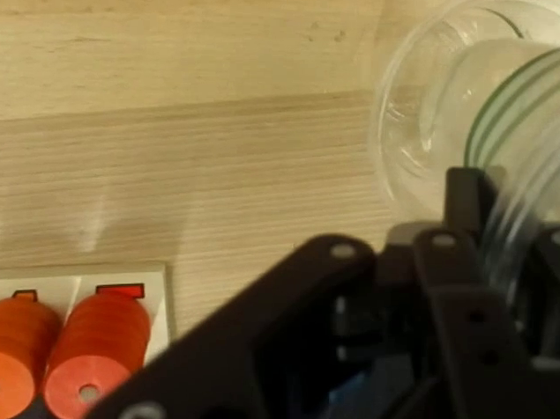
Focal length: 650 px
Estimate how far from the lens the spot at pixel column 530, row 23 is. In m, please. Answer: 0.291
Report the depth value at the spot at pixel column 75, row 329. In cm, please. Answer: 30.9
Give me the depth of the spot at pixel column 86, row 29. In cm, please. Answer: 29.5
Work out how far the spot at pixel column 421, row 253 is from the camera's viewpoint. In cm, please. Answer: 11.9
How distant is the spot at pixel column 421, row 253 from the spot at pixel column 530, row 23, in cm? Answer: 21.7
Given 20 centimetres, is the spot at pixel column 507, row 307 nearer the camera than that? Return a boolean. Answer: true
